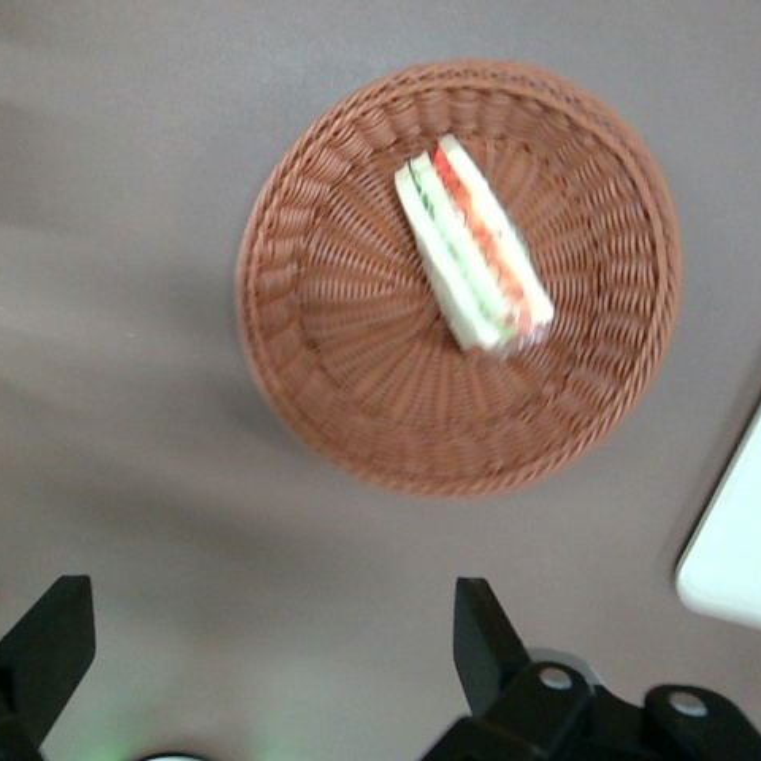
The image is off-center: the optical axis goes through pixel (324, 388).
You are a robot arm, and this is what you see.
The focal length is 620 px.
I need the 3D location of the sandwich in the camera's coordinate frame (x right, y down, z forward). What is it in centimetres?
(8.8, -8.5, 36.3)
